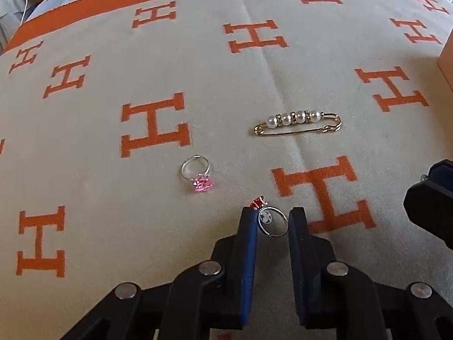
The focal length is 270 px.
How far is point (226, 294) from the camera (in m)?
0.072
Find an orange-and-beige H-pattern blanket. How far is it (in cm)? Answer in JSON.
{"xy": [68, 198], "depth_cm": 13.2}
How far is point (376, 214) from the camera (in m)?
0.135
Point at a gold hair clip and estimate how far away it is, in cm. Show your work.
Location: (283, 120)
Edges: (256, 125), (340, 120)
Span in pixels = √((340 − 256)² + (125 − 120)²) = 84 px
Physical span ≈ 5.3 cm
Distance = focal length × physical span / span in pixels = 270 × 5.3 / 84 = 17.0 cm
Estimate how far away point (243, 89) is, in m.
0.180
